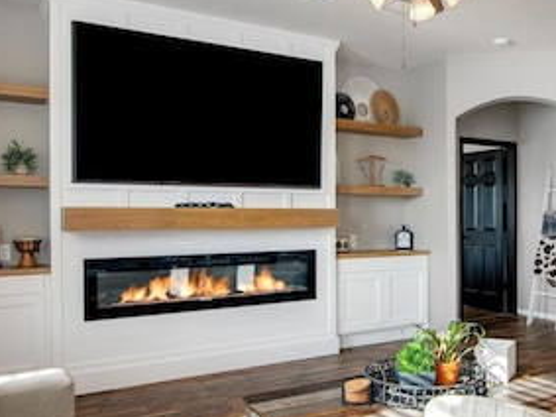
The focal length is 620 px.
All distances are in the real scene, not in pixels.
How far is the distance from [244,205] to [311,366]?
134 cm

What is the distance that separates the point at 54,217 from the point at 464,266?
4.98m

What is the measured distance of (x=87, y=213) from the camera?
4.28 metres

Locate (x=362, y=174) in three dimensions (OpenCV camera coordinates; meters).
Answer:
(0.83, -0.33, 5.89)

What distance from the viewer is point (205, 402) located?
13.1 feet

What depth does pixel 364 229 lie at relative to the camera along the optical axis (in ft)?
19.3

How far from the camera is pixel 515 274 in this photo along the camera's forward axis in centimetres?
687

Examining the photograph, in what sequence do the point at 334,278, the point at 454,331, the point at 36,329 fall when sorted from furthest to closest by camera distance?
1. the point at 334,278
2. the point at 36,329
3. the point at 454,331

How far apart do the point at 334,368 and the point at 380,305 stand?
93 cm

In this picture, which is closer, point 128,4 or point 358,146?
point 128,4

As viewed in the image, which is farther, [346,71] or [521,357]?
[346,71]

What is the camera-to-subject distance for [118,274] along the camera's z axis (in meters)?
4.54

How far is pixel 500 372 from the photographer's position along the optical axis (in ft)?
7.87

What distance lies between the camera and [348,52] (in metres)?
5.52

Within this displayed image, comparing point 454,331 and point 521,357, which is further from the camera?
point 521,357

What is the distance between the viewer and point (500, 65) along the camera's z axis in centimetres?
534

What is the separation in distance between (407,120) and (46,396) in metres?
4.44

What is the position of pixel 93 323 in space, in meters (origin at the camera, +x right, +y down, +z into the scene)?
(-1.18, 0.77, 4.42)

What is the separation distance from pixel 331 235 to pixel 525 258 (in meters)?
2.93

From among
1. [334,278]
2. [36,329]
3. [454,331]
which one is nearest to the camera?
[454,331]

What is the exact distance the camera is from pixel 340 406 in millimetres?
2247

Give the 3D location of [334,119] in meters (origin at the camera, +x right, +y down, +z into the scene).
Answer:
(0.51, -0.76, 5.27)

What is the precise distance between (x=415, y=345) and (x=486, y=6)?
111 inches
